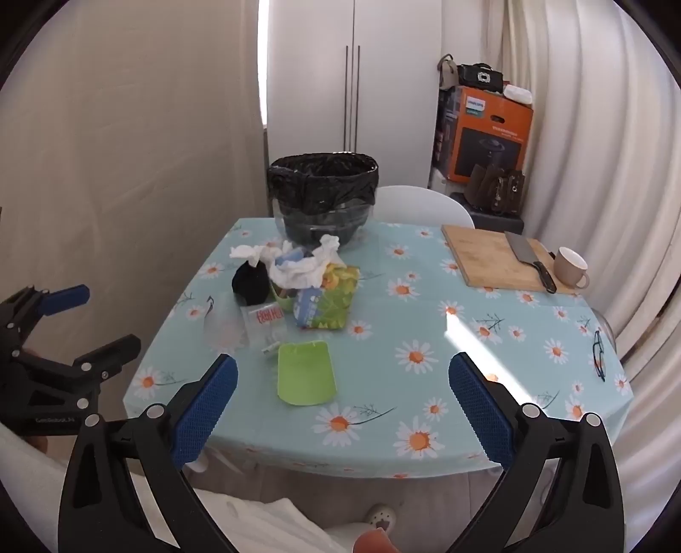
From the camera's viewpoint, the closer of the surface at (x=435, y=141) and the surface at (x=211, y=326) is the surface at (x=211, y=326).
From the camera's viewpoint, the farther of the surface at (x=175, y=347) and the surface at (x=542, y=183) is the surface at (x=542, y=183).
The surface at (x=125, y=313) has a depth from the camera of 0.49 m.
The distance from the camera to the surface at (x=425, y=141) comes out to 1.32 m.
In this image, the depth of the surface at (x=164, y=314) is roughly 0.67 m.
